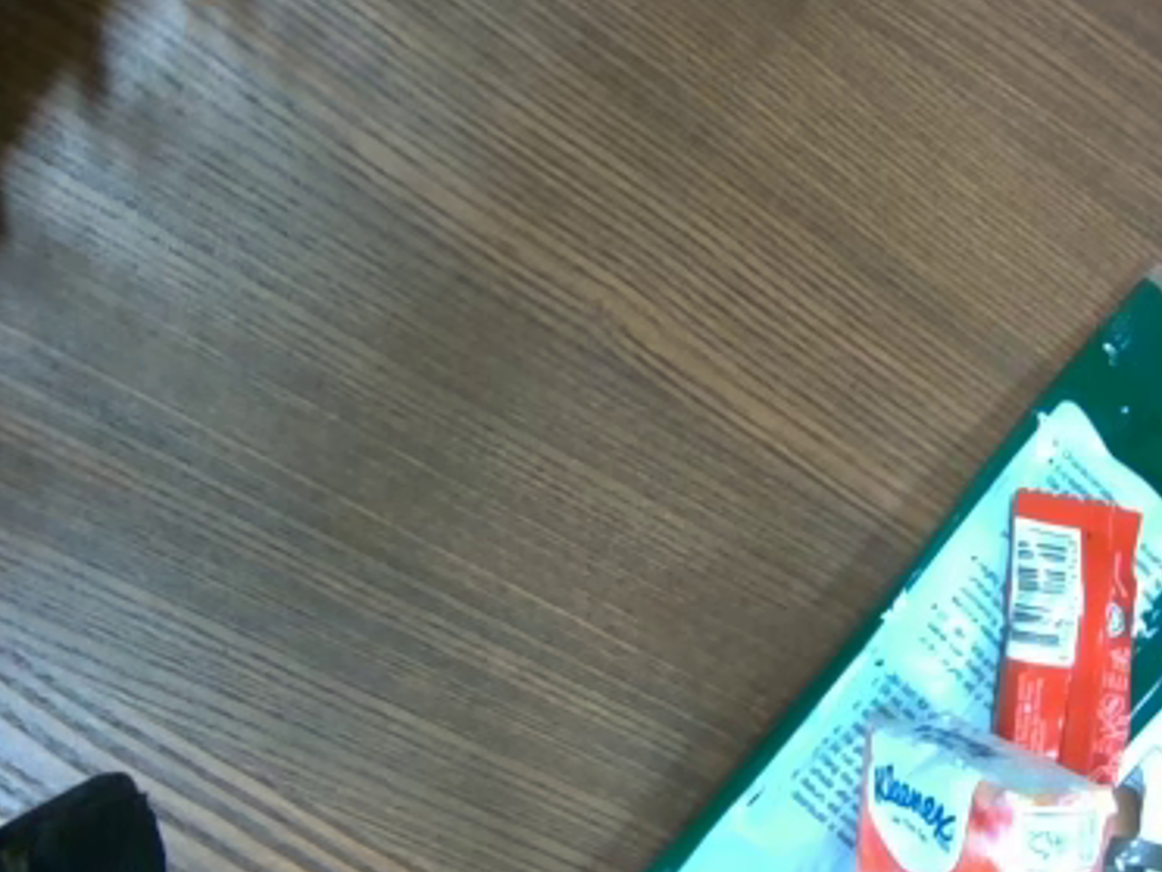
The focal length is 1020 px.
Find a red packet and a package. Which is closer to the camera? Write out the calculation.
Red packet: pixel (1072, 582), depth ≈ 23.0 cm
Package: pixel (982, 817), depth ≈ 18.9 cm
Depths: 18.9 < 23.0
Answer: package
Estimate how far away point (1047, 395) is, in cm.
25.2
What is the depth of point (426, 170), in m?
0.222
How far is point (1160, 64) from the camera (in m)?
0.259
